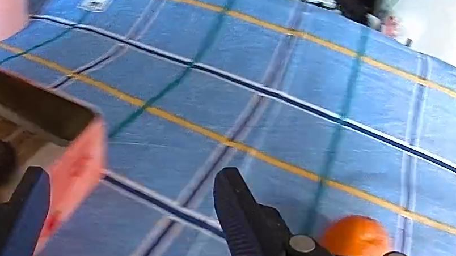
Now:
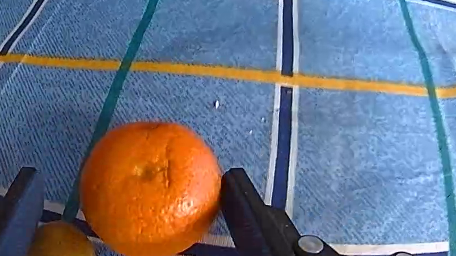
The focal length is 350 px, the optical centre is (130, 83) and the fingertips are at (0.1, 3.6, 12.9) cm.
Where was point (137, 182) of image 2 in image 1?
[367, 243]
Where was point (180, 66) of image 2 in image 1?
[354, 190]
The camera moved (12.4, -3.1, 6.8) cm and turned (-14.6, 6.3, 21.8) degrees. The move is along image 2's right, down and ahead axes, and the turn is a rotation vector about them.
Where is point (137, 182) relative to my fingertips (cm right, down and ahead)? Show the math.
Same point in image 1: (367, 243)
Lens distortion: too large to triangulate
Depth ≈ 9.7 cm
Right of the camera = (x - centre x) * depth / focal length = (137 - 130) * 9.7 / 350 = 0.2 cm
Down from the camera = (y - centre y) * depth / focal length = (182 - 83) * 9.7 / 350 = 2.7 cm
From the fingertips = (right, down, depth) - fingertips = (0.2, 2.7, 9.7) - (0.1, 3.6, 12.9) = (0.1, -0.9, -3.2) cm
Between the fingers? maybe
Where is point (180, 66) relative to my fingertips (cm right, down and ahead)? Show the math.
Same point in image 1: (354, 190)
Lens distortion: too large to triangulate
Depth ≈ 16.3 cm
Right of the camera = (x - centre x) * depth / focal length = (180 - 130) * 16.3 / 350 = 2.3 cm
Down from the camera = (y - centre y) * depth / focal length = (66 - 83) * 16.3 / 350 = -0.8 cm
From the fingertips = (right, down, depth) - fingertips = (2.3, -0.8, 16.3) - (0.1, 3.6, 12.9) = (2.2, -4.4, 3.4) cm
Between the fingers? no
